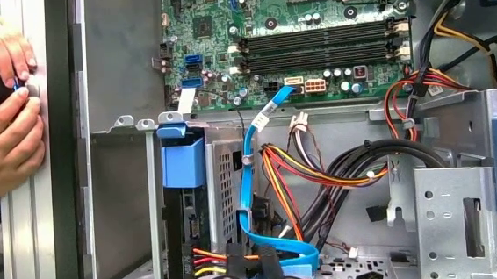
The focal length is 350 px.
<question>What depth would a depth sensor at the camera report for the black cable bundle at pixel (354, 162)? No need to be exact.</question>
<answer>29 cm</answer>
